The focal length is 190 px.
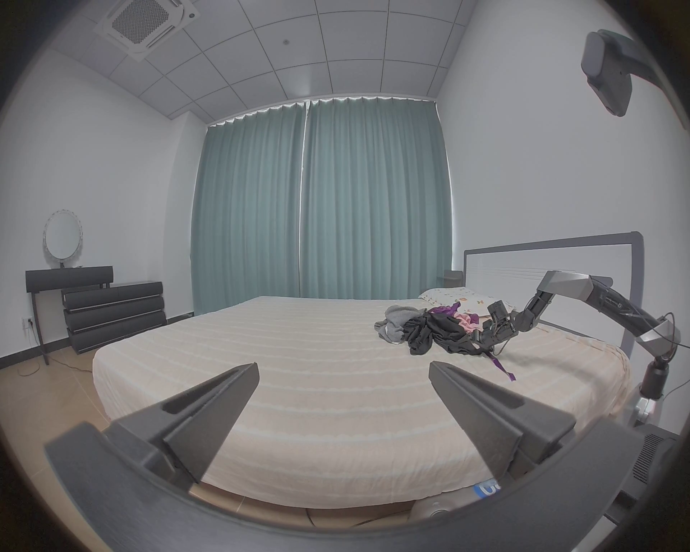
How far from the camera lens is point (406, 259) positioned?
1931 mm

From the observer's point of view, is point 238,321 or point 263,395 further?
point 238,321

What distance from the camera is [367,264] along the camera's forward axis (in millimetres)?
1966

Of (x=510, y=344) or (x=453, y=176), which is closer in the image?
(x=510, y=344)

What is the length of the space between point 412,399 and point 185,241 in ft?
9.605

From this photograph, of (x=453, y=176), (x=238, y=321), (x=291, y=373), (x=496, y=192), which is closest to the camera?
(x=291, y=373)

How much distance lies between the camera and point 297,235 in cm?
200.1

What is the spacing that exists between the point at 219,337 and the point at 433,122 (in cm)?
294.1

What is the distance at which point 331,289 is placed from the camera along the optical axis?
2.018 meters

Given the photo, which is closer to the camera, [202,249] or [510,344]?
[510,344]

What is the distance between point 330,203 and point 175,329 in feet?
5.797

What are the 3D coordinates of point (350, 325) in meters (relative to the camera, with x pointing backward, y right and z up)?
(-0.930, 0.031, -0.253)

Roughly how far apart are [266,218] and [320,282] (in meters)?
0.980

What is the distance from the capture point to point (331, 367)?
1.747 ft

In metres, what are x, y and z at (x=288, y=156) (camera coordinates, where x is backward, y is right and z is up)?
(-1.942, -0.668, 1.424)

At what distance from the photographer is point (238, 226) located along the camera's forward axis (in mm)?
2047

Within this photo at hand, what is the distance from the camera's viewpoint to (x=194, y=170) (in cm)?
197.5

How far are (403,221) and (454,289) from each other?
88.4cm

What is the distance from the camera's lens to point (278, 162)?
195.7 centimetres

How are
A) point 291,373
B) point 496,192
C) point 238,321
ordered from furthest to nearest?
point 496,192 → point 238,321 → point 291,373

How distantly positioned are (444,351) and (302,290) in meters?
1.667

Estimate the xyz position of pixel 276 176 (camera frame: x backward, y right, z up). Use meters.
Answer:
(-1.971, -0.806, 1.172)

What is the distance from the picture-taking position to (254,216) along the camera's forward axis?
2.022 metres
